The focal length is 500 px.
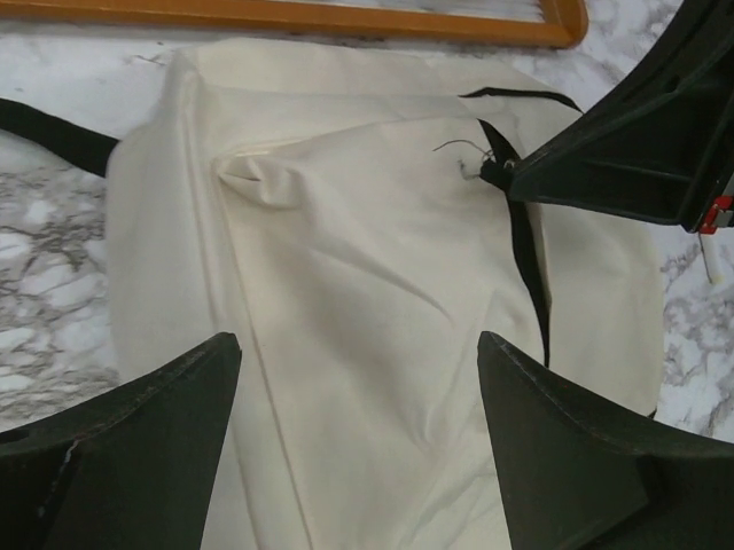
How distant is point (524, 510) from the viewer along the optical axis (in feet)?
0.332

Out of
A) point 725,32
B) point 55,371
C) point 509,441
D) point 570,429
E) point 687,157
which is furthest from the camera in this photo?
point 55,371

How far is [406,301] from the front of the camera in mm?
242

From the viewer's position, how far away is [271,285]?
0.249 m

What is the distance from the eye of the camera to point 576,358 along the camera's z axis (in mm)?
380

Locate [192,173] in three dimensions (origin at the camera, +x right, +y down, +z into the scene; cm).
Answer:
(-7.9, -4.6, 22.7)

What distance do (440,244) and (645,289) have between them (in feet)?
0.812

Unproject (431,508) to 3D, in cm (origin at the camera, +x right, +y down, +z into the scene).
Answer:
(3.5, 12.6, 26.4)

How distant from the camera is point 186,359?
11.9 cm

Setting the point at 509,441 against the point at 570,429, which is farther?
the point at 509,441

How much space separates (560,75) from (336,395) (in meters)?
0.413

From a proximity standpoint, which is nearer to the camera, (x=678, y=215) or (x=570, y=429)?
(x=570, y=429)

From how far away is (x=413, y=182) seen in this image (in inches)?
10.60

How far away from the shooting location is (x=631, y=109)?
215mm

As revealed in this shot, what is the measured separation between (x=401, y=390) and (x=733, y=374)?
481 millimetres

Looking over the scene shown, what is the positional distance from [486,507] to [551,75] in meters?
0.402

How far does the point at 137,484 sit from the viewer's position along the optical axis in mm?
86
